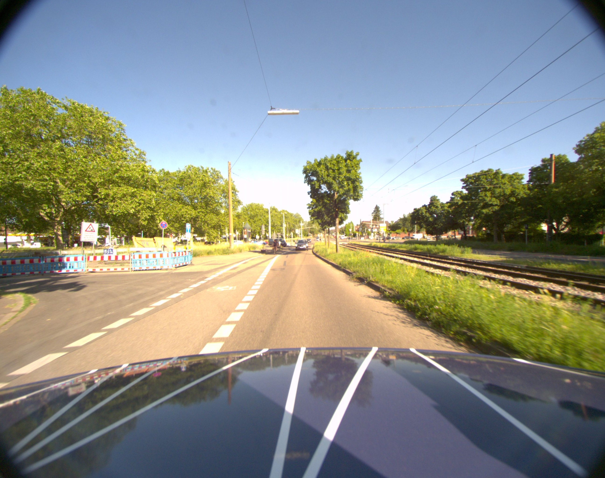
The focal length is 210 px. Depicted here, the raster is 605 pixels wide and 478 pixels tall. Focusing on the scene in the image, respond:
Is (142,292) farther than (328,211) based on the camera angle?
No

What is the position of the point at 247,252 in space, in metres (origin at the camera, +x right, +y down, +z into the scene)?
(-6.82, 1.42, 26.07)

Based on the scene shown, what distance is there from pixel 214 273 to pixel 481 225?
59.0 m

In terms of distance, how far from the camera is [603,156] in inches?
691

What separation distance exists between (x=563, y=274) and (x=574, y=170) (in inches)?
779

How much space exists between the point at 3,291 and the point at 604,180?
3941 centimetres

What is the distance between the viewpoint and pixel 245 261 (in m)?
16.9

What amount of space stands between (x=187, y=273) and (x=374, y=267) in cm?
973

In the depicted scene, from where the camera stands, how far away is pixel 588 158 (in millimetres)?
18406

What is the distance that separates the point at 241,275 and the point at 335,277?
4.45 metres

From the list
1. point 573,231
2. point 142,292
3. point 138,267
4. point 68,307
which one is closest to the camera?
point 68,307

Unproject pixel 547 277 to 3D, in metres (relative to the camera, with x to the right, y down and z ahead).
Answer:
(9.91, 1.47, 8.64)

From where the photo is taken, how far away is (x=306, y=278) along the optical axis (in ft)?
29.3

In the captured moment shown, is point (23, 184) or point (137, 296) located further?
point (23, 184)

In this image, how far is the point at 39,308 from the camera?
19.5 feet

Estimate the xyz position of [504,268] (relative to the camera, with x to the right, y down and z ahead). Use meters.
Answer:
(10.65, 1.43, 11.28)

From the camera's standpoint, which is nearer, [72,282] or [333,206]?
[72,282]

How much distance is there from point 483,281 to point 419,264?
4924mm

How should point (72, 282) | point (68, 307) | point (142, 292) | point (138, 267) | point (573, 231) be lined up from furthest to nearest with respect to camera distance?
point (573, 231) → point (138, 267) → point (72, 282) → point (142, 292) → point (68, 307)

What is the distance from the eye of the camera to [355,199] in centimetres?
1611

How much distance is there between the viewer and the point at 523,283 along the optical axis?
7.64 meters

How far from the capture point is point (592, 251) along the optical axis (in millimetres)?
17713

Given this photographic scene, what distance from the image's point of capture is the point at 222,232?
48.0m
